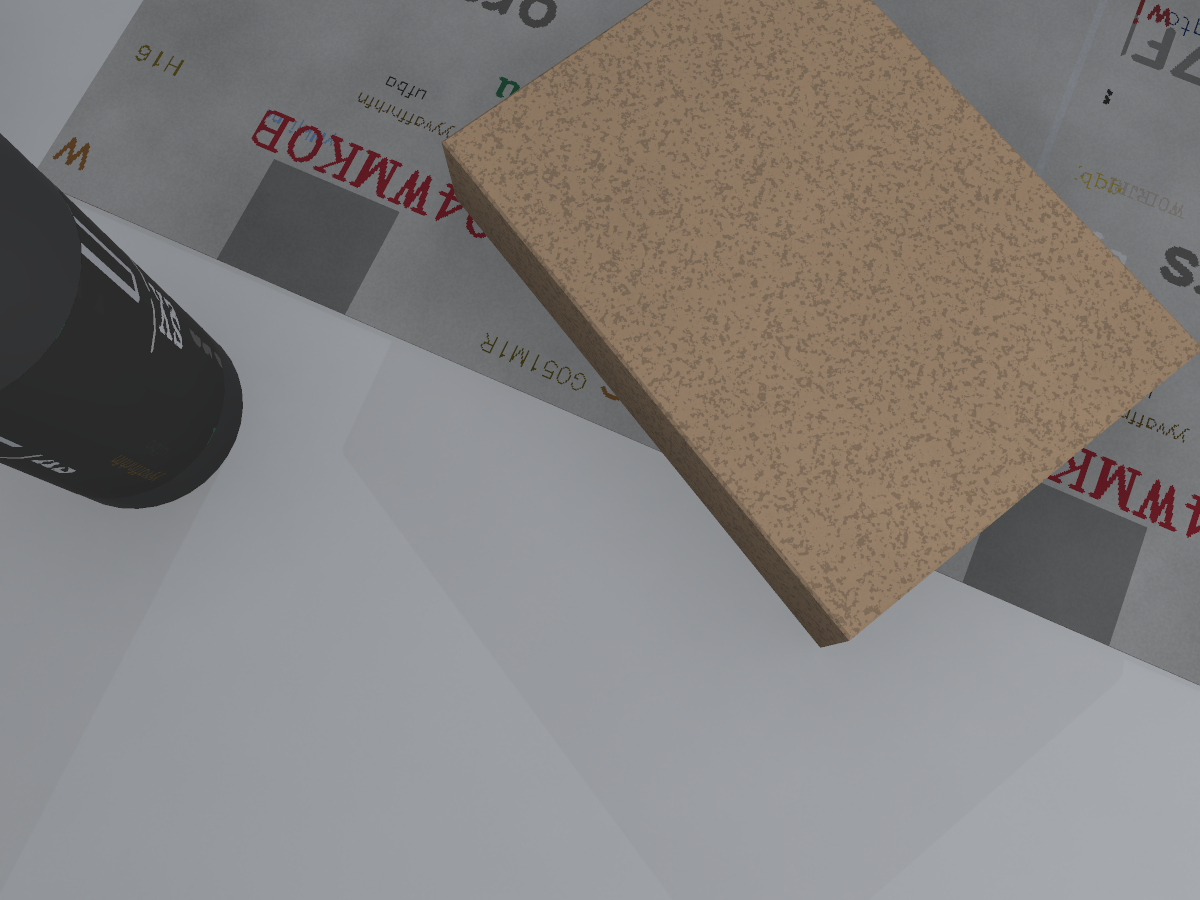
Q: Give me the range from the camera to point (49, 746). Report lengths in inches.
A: 10.4
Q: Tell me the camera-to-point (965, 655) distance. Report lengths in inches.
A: 10.7
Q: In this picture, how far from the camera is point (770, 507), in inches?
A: 9.7
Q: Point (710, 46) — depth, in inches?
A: 10.9
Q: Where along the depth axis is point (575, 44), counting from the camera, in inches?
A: 12.3
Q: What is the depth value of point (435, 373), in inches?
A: 11.4
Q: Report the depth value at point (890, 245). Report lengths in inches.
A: 10.4
